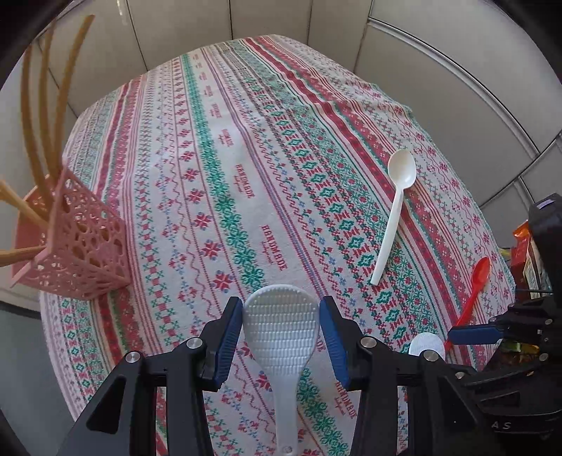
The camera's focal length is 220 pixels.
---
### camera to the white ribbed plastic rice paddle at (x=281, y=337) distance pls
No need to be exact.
4 inches.

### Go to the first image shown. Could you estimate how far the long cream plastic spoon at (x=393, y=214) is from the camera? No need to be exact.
7 inches.

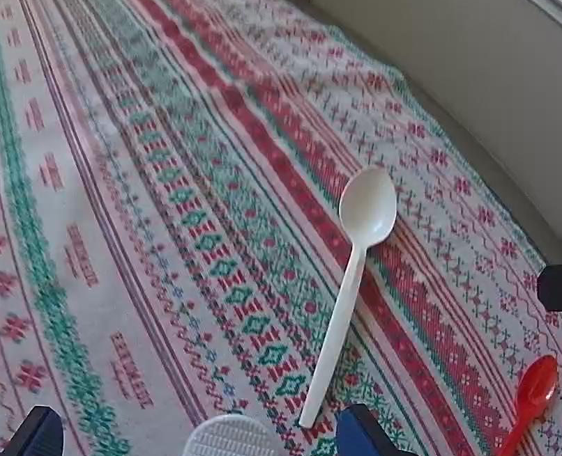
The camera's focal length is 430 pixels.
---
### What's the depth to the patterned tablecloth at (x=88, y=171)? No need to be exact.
10 inches.

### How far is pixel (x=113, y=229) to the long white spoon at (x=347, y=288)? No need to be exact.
5 inches.

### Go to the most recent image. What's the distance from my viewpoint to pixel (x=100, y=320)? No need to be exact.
8 inches.

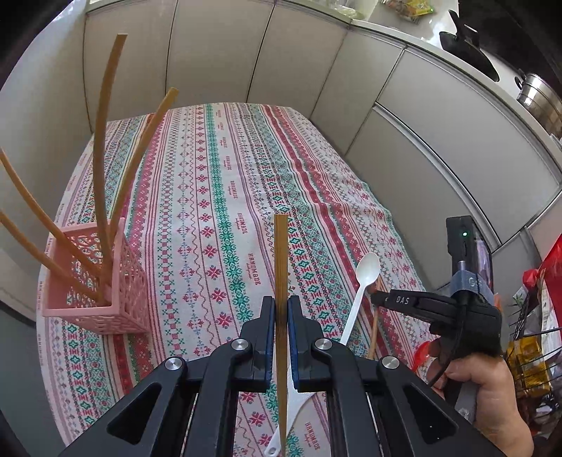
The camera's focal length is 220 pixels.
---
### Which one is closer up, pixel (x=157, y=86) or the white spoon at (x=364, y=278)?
The white spoon at (x=364, y=278).

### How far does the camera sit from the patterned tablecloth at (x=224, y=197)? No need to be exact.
12 inches.

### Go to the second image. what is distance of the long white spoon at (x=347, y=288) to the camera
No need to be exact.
9 inches.

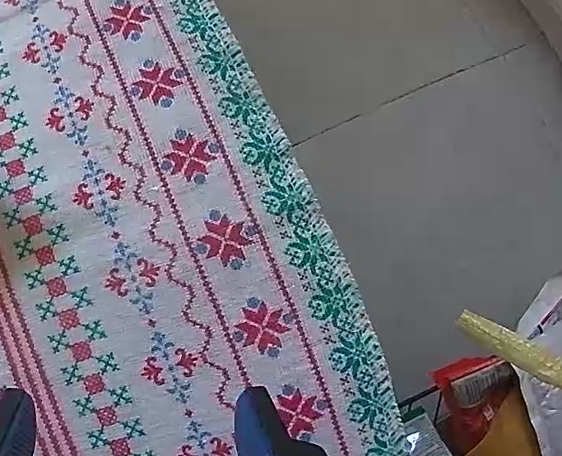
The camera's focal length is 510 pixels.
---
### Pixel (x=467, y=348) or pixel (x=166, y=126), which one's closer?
Pixel (x=166, y=126).

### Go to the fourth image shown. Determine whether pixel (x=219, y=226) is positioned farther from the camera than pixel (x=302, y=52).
No.

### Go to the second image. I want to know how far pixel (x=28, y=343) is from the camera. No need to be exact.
7 inches.

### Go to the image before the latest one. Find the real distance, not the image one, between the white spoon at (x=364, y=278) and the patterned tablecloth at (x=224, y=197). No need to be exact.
9 inches.

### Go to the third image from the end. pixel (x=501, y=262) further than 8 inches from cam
Yes.

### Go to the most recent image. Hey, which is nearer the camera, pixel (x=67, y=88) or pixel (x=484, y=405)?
Pixel (x=67, y=88).

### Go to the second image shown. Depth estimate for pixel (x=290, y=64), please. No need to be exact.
14 inches.

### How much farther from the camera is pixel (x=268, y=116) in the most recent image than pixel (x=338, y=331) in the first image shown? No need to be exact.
3 inches.

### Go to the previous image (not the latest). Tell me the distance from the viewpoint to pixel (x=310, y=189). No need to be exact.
15 inches.

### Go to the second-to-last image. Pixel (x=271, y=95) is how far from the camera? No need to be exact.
36 inches.

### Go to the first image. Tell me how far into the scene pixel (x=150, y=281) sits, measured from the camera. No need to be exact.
6 inches.

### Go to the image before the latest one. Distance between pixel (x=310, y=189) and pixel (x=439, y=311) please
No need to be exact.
12 inches.

